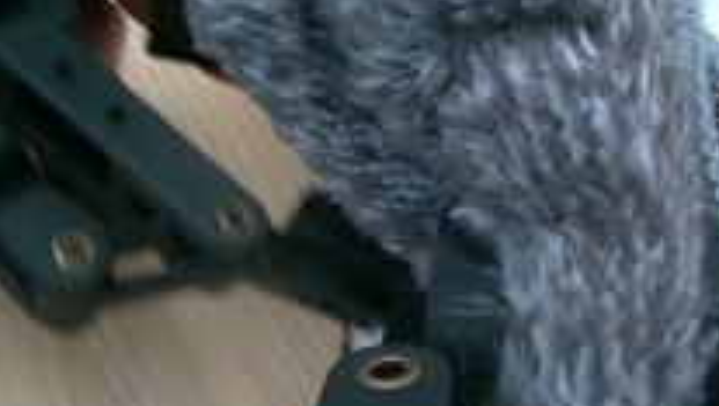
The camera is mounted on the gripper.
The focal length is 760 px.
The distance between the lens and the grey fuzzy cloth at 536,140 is 8.0 cm.
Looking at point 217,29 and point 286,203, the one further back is point 286,203.
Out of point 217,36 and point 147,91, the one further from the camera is point 147,91.
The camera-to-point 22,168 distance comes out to 14.3 cm.
